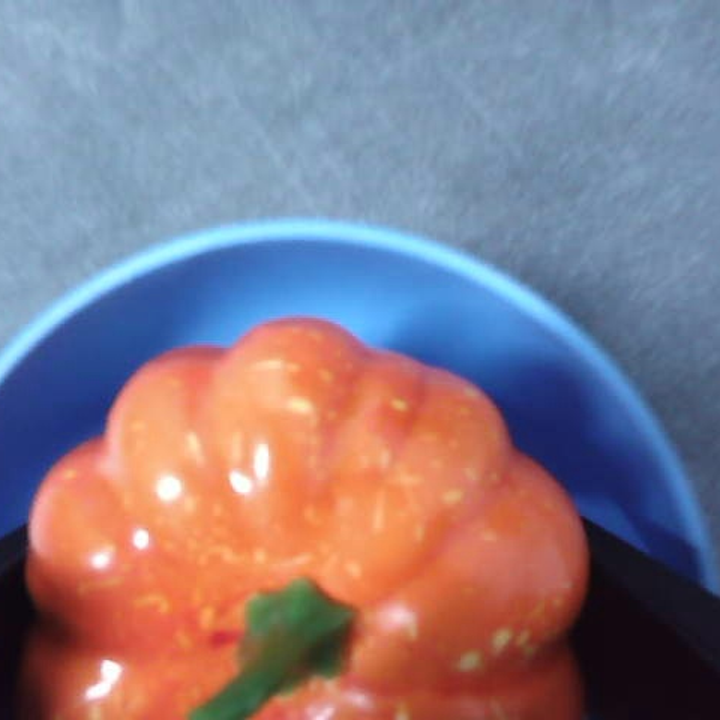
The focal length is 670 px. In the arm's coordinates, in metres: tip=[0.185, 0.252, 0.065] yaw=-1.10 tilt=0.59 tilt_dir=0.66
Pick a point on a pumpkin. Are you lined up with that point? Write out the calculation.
Pumpkin: pixel (308, 512)
Going straight down, the gripper lands at: (309, 520)
Offset right in the picture ≈ 0.004 m
Offset up in the picture ≈ 0.002 m
Picture right, in the arm's axes = (cos(yaw), sin(yaw)) = (cos(-1.10), sin(-1.10)) = (0.454, -0.891)
Picture up, in the arm's axes = (-sin(yaw), cos(yaw)) = (0.891, 0.454)
Move = offset right * picture right + offset up * picture up = 0.004 * (0.454, -0.891) + 0.002 * (0.891, 0.454) = (0.004, -0.003) m
Target = tip + move = (0.185, 0.252) + (0.004, -0.003) = (0.189, 0.249) m
Length of the move = sqrt(0.004^2 + (-0.003)^2) = 0.005 m
Lined up (within 0.02 m)? 0.005 < 0.02, so yes
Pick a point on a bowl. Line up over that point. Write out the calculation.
Bowl: pixel (39, 389)
Going straight down, the gripper lands at: (309, 520)
Offset right in the picture ≈ -0.051 m
Offset up in the picture ≈ 0.023 m
Picture right, in the arm's axes = (cos(yaw), sin(yaw)) = (cos(-1.10), sin(-1.10)) = (0.454, -0.891)
Picture up, in the arm's axes = (-sin(yaw), cos(yaw)) = (0.891, 0.454)
Move = offset right * picture right + offset up * picture up = -0.051 * (0.454, -0.891) + 0.023 * (0.891, 0.454) = (-0.003, 0.056) m
Target = tip + move = (0.185, 0.252) + (-0.003, 0.056) = (0.182, 0.308) m
Length of the move = sqrt((-0.003)^2 + 0.056^2) = 0.056 m
Lined up before the move (within 0.02 m)? 0.056 >= 0.02, so no
